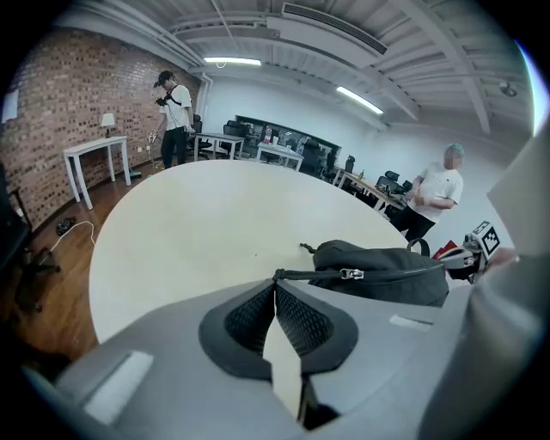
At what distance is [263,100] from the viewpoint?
3031 mm

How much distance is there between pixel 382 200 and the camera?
1425 millimetres

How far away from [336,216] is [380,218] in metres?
0.328

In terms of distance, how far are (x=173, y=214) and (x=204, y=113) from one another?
4620mm

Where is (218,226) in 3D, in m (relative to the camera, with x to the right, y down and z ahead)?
(-0.102, 0.018, 0.227)

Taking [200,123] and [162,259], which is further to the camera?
[200,123]

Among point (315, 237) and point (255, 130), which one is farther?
point (255, 130)

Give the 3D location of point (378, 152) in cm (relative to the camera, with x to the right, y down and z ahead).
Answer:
(313.1, -192.7, 302.8)

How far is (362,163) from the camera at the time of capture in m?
3.677

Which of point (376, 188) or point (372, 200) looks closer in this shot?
point (376, 188)

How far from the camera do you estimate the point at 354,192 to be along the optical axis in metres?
2.659

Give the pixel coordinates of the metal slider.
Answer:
[351,273]

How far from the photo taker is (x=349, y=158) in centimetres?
288.3

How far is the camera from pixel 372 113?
256.5 cm

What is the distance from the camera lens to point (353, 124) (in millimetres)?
3221

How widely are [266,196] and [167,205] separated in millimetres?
260

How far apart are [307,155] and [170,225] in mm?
2915

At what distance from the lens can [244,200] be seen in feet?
1.078
